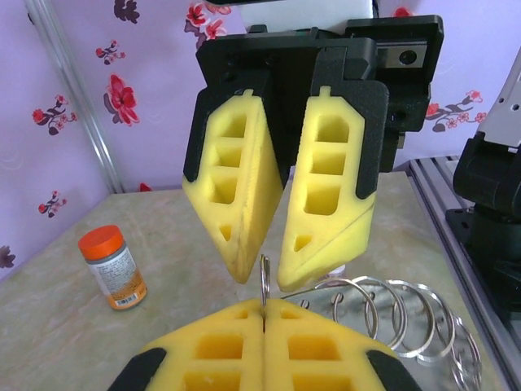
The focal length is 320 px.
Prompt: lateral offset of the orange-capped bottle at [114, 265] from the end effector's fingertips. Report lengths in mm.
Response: 191 to the left

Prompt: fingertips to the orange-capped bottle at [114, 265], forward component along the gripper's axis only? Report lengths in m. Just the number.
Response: 0.236

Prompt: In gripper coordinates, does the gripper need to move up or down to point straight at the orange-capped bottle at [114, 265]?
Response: down

